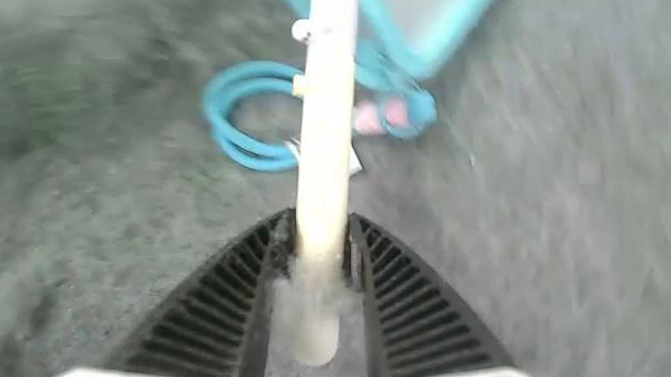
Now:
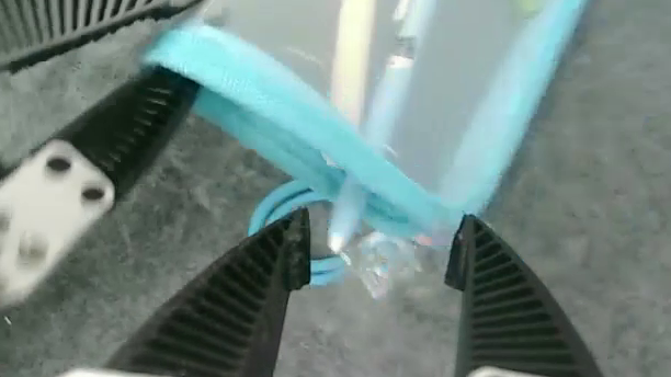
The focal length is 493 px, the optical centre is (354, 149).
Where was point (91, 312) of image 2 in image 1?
[51, 172]
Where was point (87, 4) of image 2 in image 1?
out of view
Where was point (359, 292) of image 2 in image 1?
hidden
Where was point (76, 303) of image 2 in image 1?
[36, 160]
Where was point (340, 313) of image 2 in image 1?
hidden
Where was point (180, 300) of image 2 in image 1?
on the gripper
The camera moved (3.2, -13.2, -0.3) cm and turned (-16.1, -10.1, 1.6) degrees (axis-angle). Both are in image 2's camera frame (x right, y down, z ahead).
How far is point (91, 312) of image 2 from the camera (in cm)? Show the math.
Same point in image 1: (51, 172)
Lens distortion: small
Without the rotation = (51, 172) rotated by (16.1, 10.1, -1.6) degrees = (154, 42)
Parallax in y = 42 − 312 = -270 px
Pixels from centre = 42 − 149 = -107 px
Depth = (focal length × move down − pixels from centre × move ahead) ÷ parallax = (493 × (-13.2) − (-107) × (-0.3)) ÷ (-270) = (-6507.6 − 32.1) ÷ (-270) = -6539.7 ÷ (-270) = 24.2 cm
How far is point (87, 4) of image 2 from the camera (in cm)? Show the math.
Same point in image 1: out of view, so can't triangulate
Depth by eye ≈ 13.8 cm
